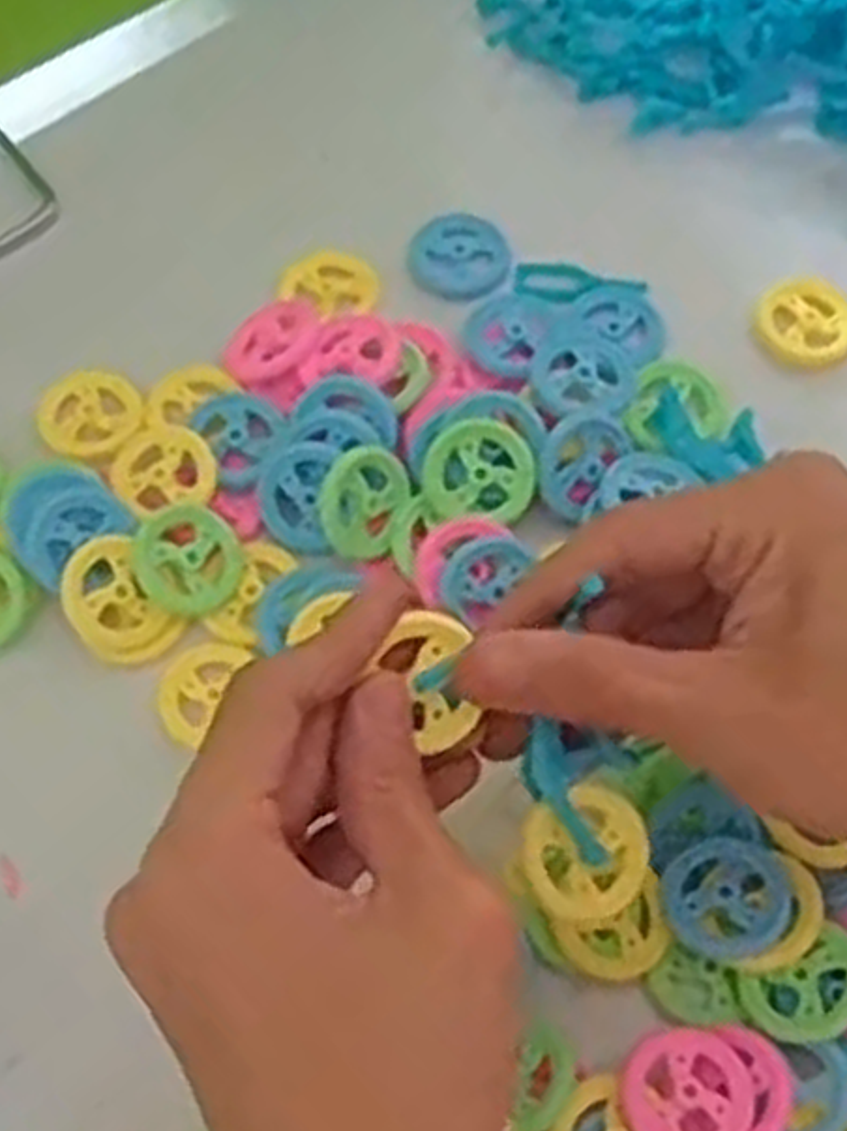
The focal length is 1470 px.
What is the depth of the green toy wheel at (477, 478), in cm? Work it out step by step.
Edges: (418, 471), (537, 471)
Physical size ~ 3.2 cm
Size in pixels = 537 - 418 = 119 px
Distance from the camera = focal length * physical size / size in pixels = 1470 * 3.2 / 119 = 39.5 cm
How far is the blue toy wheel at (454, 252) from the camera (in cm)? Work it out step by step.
Edges: (406, 258), (513, 258)
Physical size ~ 3.2 cm
Size in pixels = 513 - 406 = 107 px
Distance from the camera = focal length * physical size / size in pixels = 1470 * 3.2 / 107 = 44.0 cm
